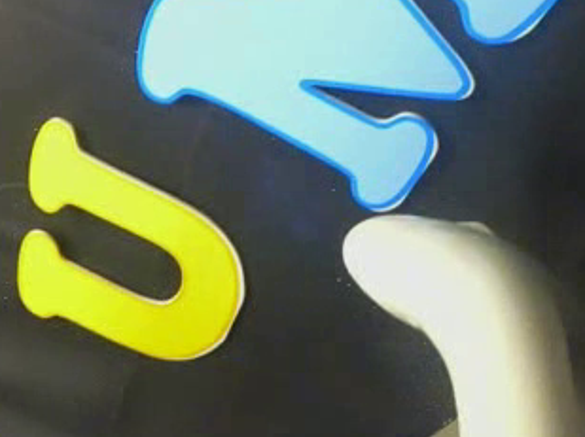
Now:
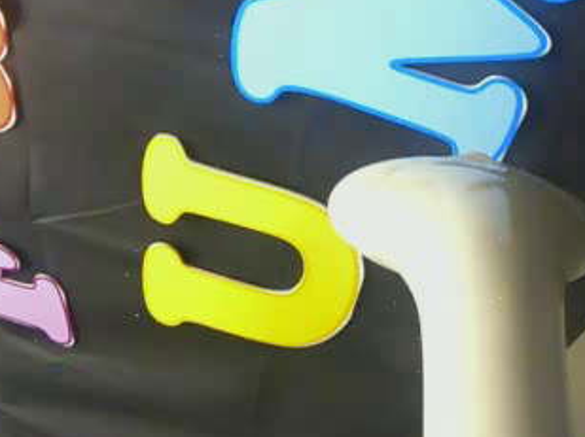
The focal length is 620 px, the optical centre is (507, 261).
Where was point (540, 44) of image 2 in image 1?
[462, 86]
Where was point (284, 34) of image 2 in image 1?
[196, 34]
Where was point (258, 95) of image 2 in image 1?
[158, 94]
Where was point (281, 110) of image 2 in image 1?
[180, 114]
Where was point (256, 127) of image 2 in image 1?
[154, 128]
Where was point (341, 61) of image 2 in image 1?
[249, 72]
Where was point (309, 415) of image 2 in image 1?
[174, 429]
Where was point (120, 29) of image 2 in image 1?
[38, 2]
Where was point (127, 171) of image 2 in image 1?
[18, 150]
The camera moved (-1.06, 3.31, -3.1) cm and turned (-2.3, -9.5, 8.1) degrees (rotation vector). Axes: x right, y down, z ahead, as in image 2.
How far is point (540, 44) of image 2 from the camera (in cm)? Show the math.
Same point in image 1: (462, 86)
Lens distortion: too large to triangulate
Depth by eye ≈ 49.3 cm
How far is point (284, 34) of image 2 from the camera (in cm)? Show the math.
Same point in image 1: (196, 34)
Lens distortion: too large to triangulate
Depth by eye ≈ 49.9 cm
